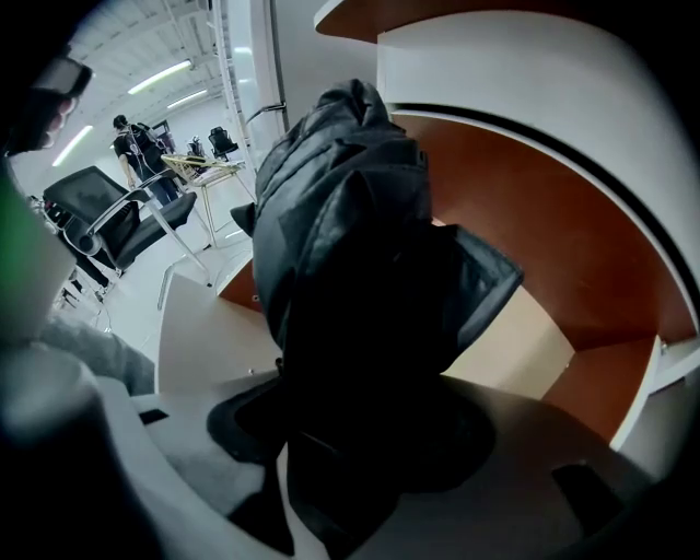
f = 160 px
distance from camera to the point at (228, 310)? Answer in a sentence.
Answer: Seen from the camera, the point at (228, 310) lies at a depth of 6.2 inches.
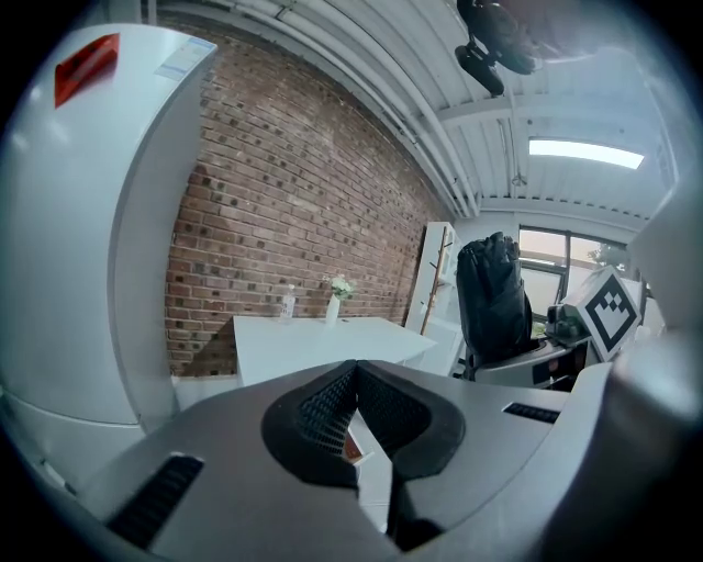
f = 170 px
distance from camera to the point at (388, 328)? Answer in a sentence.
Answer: Seen from the camera, the point at (388, 328) lies at a depth of 49.5 inches.
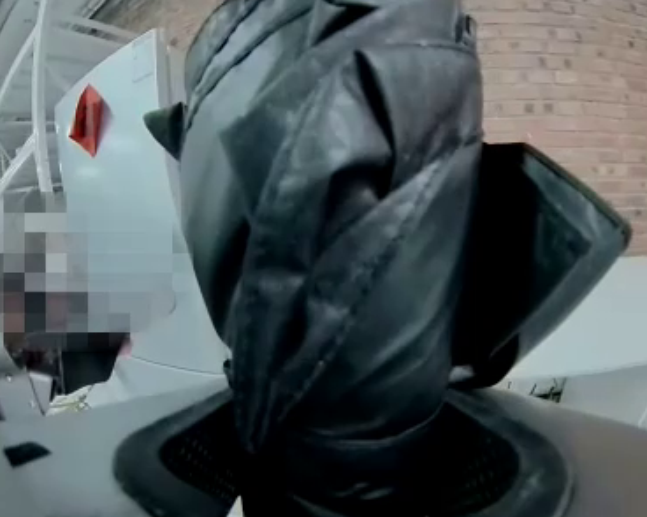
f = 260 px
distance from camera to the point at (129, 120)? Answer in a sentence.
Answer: Seen from the camera, the point at (129, 120) lies at a depth of 19.5 inches.
